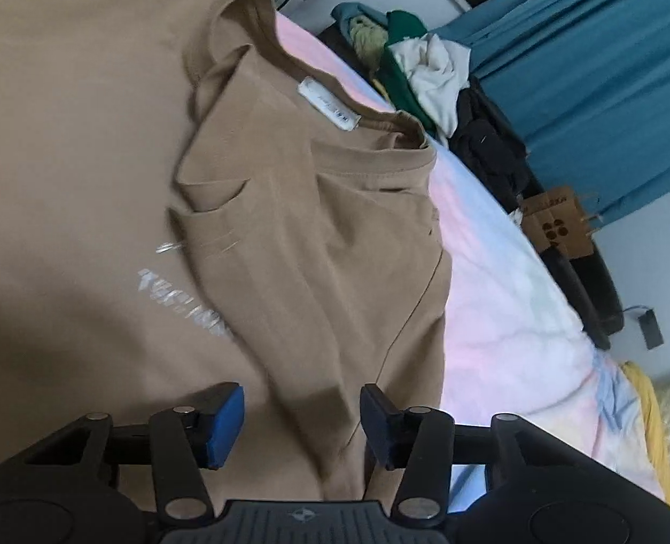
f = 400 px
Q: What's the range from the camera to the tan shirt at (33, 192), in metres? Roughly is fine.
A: 0.12
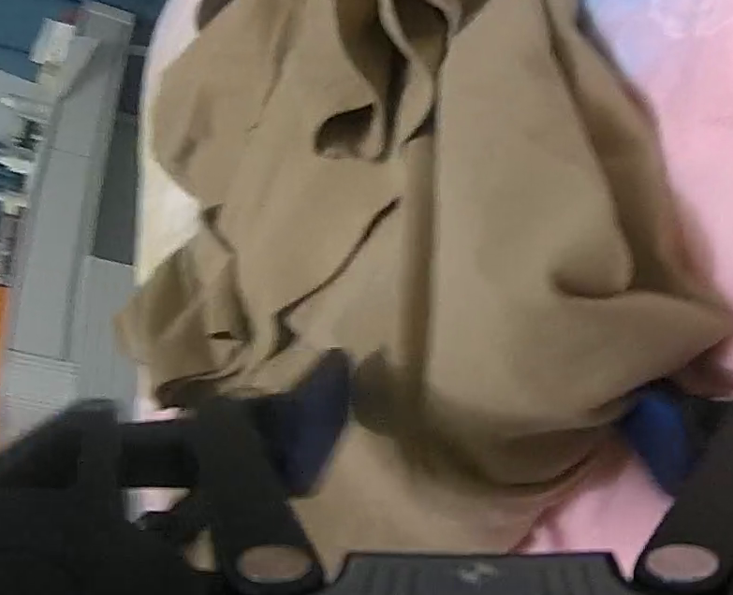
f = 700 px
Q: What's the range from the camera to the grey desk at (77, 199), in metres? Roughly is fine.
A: 1.51
